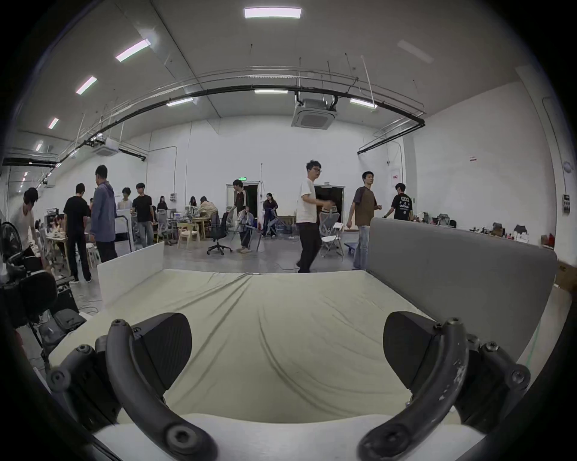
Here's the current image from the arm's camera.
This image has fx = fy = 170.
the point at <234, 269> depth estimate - 9.6 feet.
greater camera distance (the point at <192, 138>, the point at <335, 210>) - The point at <192, 138>.
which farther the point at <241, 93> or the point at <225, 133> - The point at <225, 133>.
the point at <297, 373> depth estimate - 1.6 feet.
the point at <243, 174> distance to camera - 22.3 feet.
